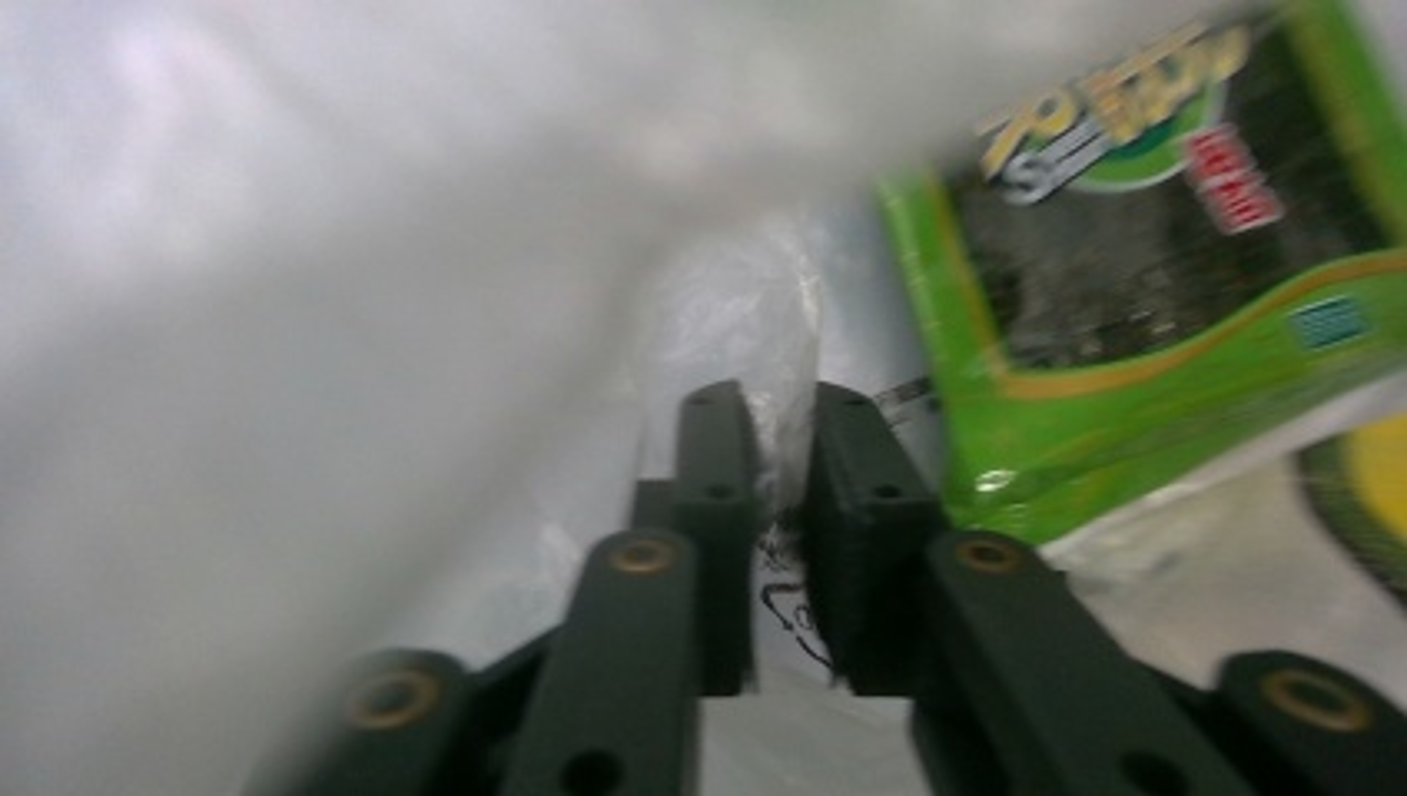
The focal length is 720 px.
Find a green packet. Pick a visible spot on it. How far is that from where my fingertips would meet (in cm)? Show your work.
Where the fingertips would meet: at (765, 446), depth ≈ 11.4 cm
Green packet: at (1156, 257), depth ≈ 12.4 cm
Ahead = object depth − fingertip depth = 12.4 − 11.4 = 1.0 cm
Right of the fingertips ≈ 6.9 cm
Down from the fingertips ≈ -3.2 cm
Straight-line distance = √(ahead² + right² + down²) = √(1.0² + 6.9² + (-3.2)²) = 7.7 cm
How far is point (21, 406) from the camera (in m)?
0.125
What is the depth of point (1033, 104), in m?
0.129
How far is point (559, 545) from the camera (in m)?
0.132
